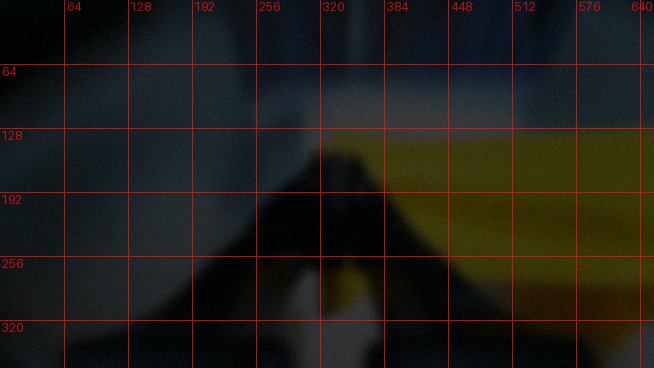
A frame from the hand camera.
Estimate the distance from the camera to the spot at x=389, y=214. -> 8.6 cm
